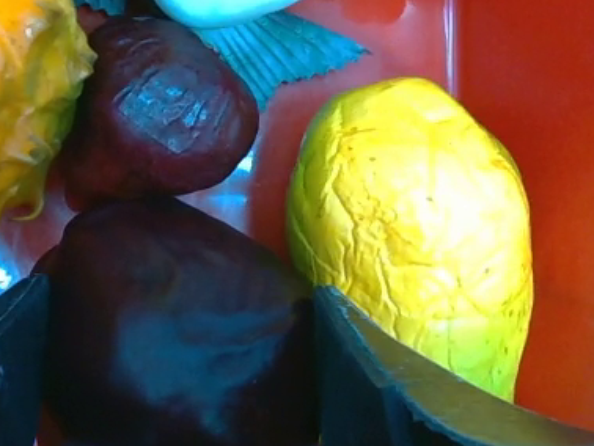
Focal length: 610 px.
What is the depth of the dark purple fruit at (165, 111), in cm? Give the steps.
True span: about 4.3 cm
Edge pixels: (146, 194), (186, 29)
Span in pixels = sqrt((186 - 146)^2 + (194 - 29)^2) = 170 px
Depth = focal length * true span / span in pixels = 610 * 4.3 / 170 = 15.4 cm
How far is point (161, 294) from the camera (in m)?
0.13
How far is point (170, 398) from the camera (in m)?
0.12
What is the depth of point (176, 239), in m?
0.14
